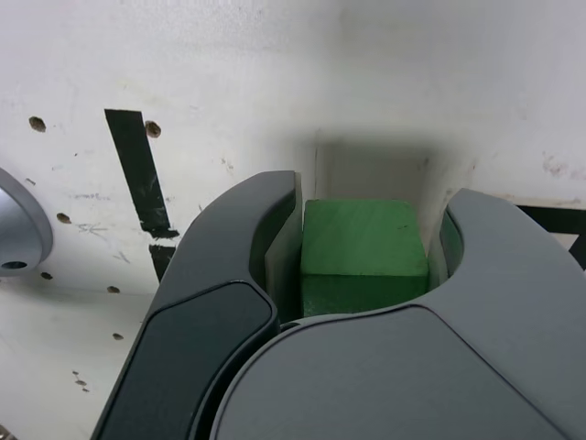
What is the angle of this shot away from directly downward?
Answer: 39 deg
